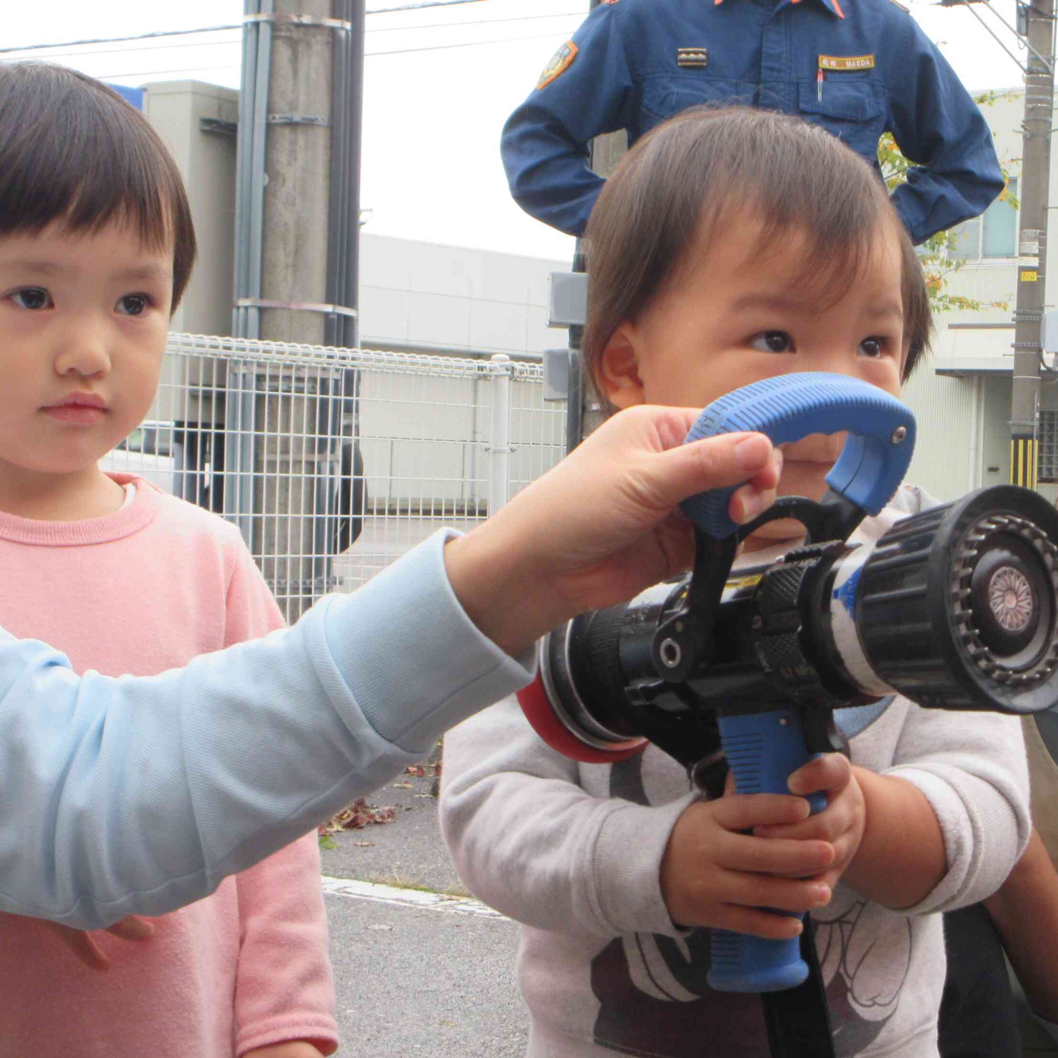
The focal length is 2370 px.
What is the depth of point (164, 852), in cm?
89.8
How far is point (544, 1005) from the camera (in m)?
1.201
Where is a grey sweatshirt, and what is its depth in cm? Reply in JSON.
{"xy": [653, 966], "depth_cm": 116.7}
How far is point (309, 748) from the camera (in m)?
0.876
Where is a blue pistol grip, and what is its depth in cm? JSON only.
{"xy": [760, 774], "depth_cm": 96.0}
